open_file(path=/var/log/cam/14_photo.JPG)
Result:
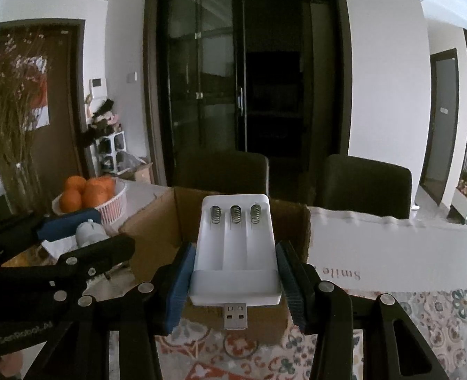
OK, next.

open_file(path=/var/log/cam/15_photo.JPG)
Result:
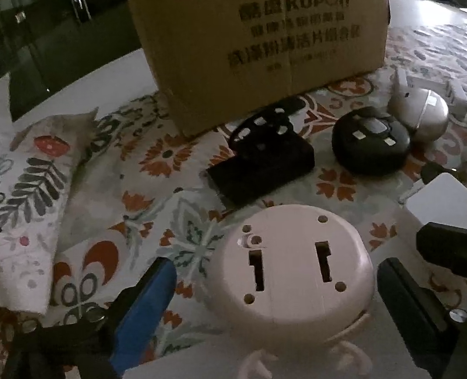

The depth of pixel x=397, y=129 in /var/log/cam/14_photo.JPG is 1.0 metres.
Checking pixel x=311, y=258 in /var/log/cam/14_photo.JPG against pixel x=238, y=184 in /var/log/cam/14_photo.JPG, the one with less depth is pixel x=311, y=258 in /var/log/cam/14_photo.JPG.
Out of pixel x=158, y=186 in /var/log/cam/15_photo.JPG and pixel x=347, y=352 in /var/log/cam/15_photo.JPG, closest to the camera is pixel x=347, y=352 in /var/log/cam/15_photo.JPG.
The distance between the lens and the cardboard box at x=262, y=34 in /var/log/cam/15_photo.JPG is 0.2 metres.
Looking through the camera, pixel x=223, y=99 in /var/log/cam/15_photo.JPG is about 0.2 metres away.
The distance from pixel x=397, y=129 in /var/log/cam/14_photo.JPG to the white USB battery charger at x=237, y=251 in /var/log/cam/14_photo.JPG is 1.4 metres.
